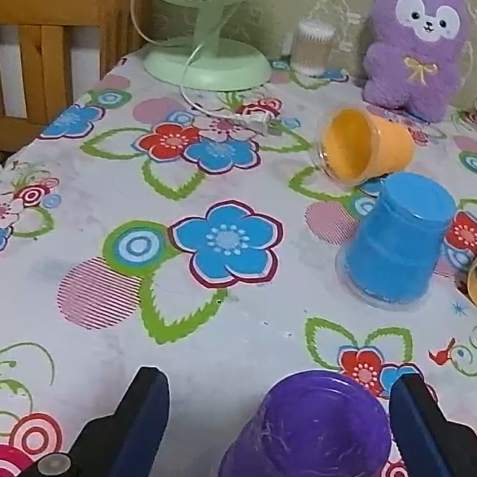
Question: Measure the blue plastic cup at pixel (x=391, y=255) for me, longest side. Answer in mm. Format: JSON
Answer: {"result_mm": 94}

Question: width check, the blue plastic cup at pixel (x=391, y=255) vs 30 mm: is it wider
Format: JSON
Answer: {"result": true}

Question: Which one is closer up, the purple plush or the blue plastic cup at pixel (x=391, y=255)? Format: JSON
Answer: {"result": "blue plastic cup"}

